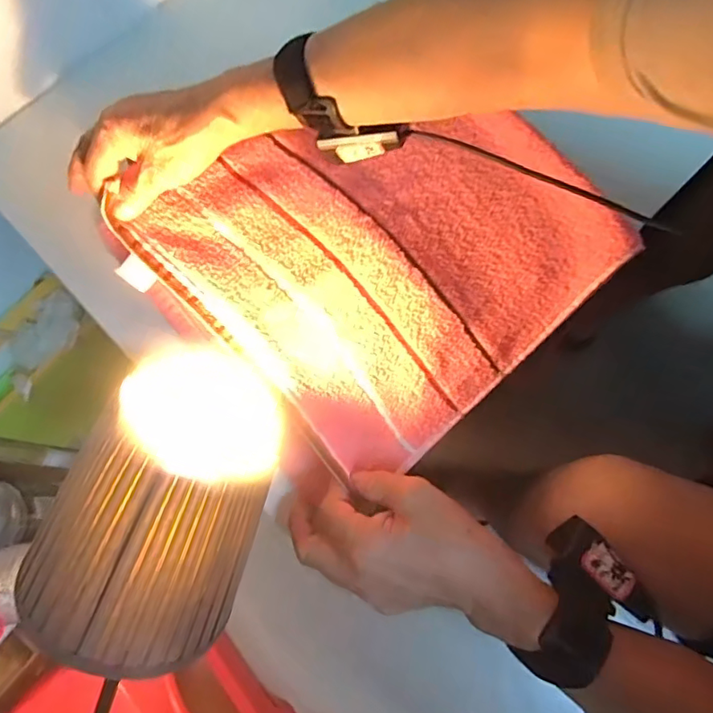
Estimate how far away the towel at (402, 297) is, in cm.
44.5
